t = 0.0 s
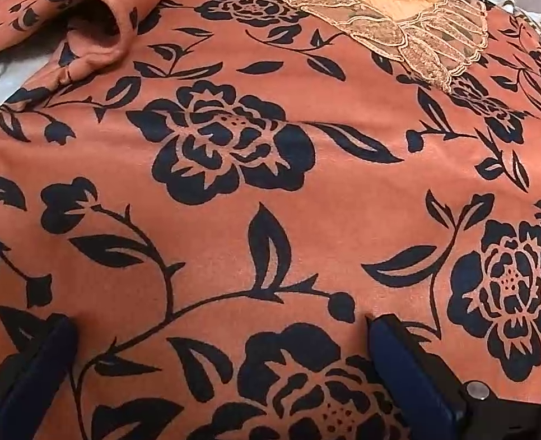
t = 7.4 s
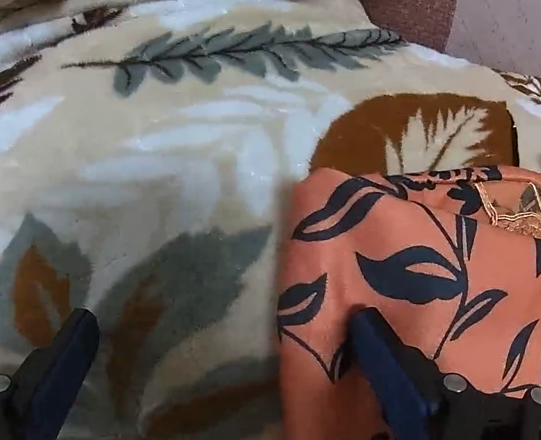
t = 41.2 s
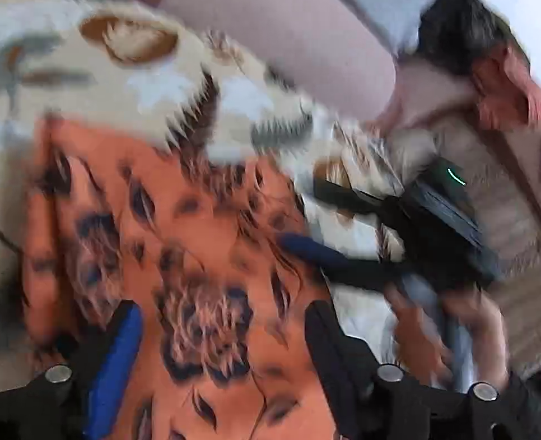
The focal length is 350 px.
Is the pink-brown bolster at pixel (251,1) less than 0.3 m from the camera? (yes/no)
No
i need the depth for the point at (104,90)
Approx. 0.28 m
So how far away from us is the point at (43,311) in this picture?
Approx. 0.13 m
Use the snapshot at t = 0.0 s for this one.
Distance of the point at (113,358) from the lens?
Approx. 0.09 m
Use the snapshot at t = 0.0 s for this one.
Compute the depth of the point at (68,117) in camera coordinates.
Approx. 0.13 m
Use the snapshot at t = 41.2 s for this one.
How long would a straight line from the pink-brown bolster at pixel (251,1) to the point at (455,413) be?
Approx. 0.65 m
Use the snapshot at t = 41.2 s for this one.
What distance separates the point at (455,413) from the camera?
Approx. 0.07 m
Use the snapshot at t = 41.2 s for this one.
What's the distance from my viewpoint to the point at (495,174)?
Approx. 0.84 m
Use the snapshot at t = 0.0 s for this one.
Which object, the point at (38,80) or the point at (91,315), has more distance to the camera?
The point at (38,80)
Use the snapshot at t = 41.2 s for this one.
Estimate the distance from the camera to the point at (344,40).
Approx. 0.70 m
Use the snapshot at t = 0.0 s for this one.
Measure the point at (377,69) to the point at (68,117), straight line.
Approx. 0.17 m
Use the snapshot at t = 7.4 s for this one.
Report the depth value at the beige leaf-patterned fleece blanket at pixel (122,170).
Approx. 0.15 m
